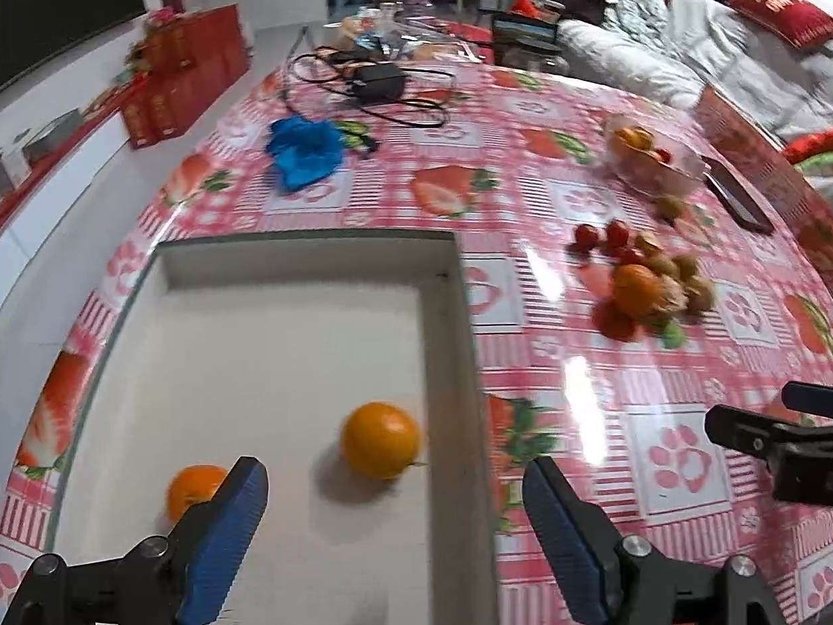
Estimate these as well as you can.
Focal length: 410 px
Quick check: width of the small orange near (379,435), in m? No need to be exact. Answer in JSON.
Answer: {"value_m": 0.03}
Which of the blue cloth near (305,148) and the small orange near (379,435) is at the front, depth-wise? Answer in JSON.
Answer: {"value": "small orange"}
